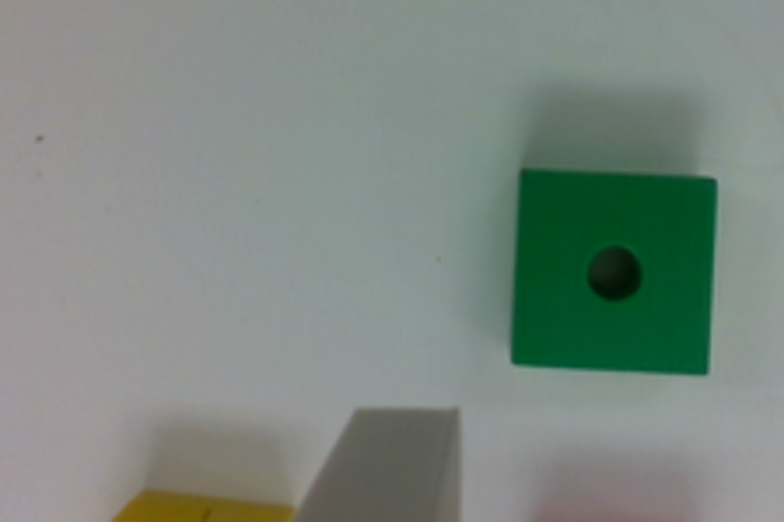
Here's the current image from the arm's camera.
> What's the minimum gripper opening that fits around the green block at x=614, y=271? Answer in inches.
Maybe 2.3 in.
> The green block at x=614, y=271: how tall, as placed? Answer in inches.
Its top is 1.2 in up.
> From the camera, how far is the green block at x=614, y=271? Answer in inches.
About 13.3 in from the camera.
